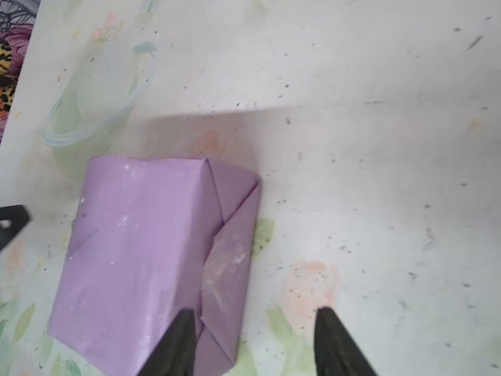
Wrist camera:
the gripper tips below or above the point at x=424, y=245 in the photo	Below.
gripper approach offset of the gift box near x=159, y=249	3.4 inches.
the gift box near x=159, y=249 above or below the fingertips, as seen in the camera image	Above.
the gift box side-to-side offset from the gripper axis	Left by 2.3 inches.
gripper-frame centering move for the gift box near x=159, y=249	Left by 2.3 inches, then down by 2.0 inches.
